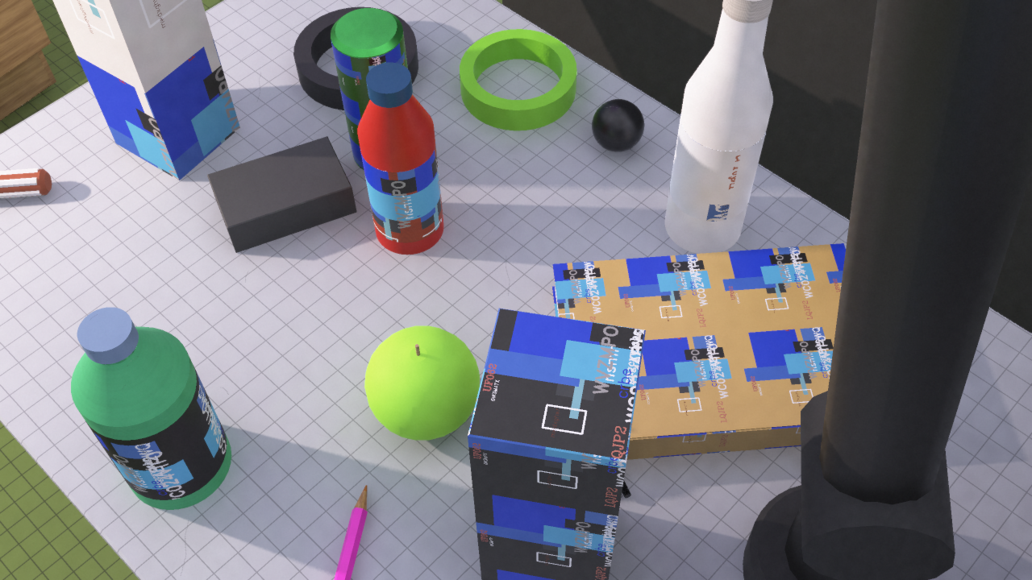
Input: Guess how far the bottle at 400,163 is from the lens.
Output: about 30.0 in
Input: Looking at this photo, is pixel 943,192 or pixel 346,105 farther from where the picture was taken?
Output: pixel 346,105
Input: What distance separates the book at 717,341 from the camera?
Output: about 30.0 in
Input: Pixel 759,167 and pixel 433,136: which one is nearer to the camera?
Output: pixel 433,136
